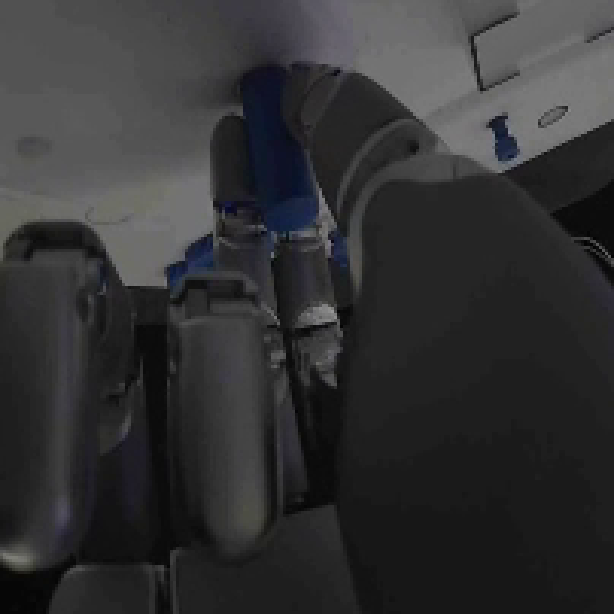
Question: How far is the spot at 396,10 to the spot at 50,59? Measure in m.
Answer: Approx. 0.106 metres.

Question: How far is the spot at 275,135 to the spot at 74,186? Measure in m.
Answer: Approx. 0.080 metres.

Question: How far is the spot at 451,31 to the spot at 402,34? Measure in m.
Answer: Approx. 0.022 metres.

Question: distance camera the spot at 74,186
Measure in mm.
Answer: Approx. 136 millimetres.

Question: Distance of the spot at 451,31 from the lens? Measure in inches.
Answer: Approx. 5.4 inches.

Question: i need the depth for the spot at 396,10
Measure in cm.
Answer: Approx. 12.1 centimetres.

